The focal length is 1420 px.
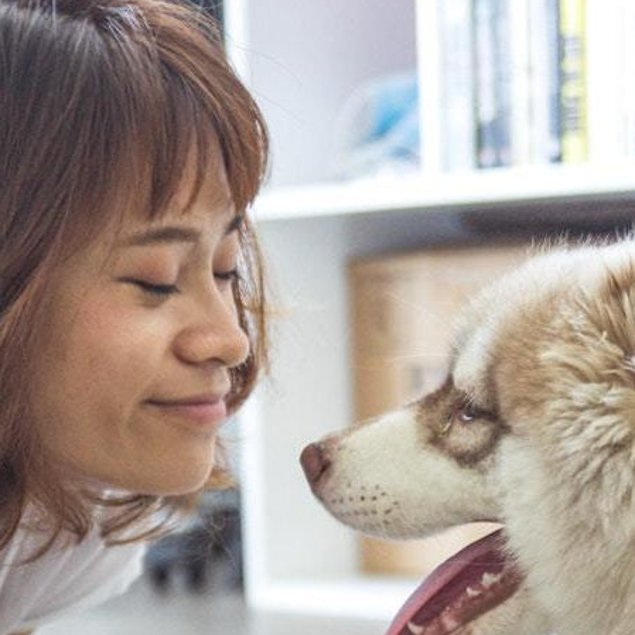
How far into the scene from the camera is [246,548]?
247 centimetres

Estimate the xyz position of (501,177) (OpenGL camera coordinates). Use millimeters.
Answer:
(282, 214, -2186)

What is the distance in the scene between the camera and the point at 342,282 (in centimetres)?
254

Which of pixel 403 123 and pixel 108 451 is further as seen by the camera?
pixel 403 123

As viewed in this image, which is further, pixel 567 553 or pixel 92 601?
pixel 92 601

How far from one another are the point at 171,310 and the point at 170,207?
0.27 ft

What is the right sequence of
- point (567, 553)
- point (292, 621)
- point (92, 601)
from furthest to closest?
point (292, 621), point (92, 601), point (567, 553)

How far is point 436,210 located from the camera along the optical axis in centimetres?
232

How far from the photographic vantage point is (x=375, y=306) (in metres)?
2.49

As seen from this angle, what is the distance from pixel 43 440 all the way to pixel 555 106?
4.30 feet

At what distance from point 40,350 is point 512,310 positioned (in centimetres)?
37

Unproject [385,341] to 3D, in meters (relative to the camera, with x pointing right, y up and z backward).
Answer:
(0.12, -0.04, -2.49)

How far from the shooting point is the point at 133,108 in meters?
1.14

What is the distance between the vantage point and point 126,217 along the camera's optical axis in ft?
3.67

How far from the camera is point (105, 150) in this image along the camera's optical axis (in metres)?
1.12

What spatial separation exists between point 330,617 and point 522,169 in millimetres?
785

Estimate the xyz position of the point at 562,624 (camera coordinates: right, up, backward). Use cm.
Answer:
(18, -23, -106)

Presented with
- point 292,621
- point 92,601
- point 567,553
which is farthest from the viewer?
point 292,621

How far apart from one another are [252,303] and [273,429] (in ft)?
3.56

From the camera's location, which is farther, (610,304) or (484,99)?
(484,99)

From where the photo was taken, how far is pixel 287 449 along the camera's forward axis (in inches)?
98.5

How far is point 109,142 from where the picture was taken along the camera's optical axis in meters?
1.12

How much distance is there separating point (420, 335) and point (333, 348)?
20cm
